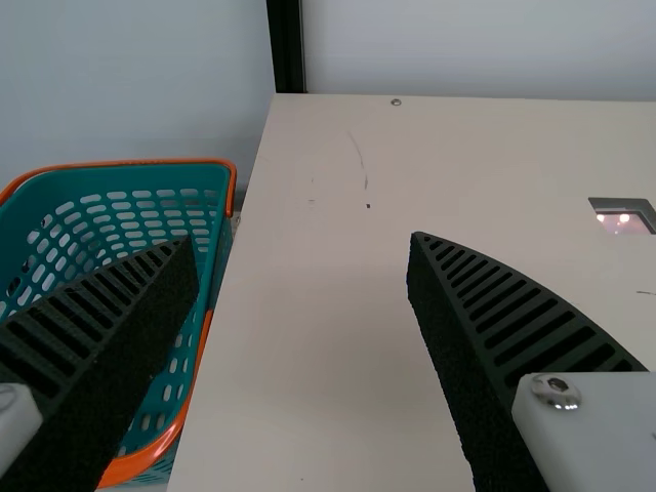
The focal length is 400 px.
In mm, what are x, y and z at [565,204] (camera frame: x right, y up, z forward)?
(244, 36, 408)

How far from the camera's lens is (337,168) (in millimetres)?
447

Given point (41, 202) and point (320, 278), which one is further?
point (41, 202)

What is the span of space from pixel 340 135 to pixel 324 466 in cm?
35.9

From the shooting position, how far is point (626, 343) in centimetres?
30.8

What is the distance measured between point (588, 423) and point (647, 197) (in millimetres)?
466

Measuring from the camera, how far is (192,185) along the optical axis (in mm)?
558

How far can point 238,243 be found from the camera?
37.8 cm

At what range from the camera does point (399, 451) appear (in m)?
0.26

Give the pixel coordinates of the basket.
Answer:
[210,231]

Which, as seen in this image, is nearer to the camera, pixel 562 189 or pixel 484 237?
pixel 484 237

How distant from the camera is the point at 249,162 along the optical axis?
0.71 m

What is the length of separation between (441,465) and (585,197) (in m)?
0.32

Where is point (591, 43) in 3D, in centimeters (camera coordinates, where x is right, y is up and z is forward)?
(35.3, 26.2, 53.0)

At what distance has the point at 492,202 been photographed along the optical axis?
41.1cm

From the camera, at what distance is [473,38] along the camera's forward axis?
535mm

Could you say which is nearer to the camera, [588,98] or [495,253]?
[495,253]

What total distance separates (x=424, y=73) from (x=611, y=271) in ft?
1.20
